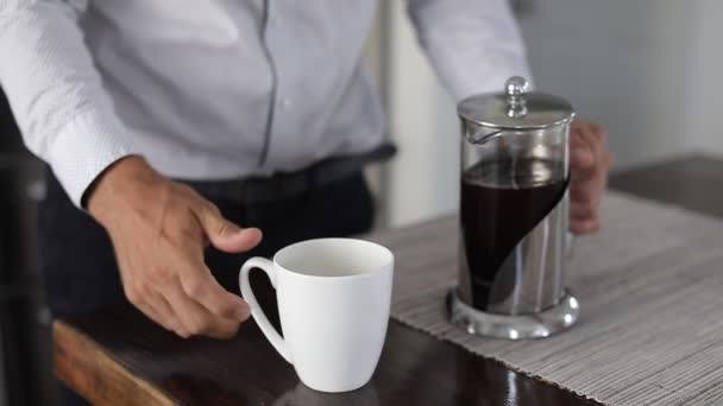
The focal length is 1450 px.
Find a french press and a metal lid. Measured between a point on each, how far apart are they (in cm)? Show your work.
French press: at (514, 215), depth ≈ 121.5 cm
Metal lid: at (516, 108), depth ≈ 121.5 cm
Gap in the image plane ≈ 9.0 cm
Depth gap = 121.5 - 121.5 = 0.0 cm
Distance = √(gap in the image plane² + depth gap²) = √(9.0² + 0.0²) = 9.0 cm
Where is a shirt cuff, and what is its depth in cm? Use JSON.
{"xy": [86, 152], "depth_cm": 122.0}
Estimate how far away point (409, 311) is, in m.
1.29
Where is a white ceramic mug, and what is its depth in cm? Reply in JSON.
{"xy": [327, 309], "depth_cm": 110.4}
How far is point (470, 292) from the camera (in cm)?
126.6
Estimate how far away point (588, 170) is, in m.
1.36
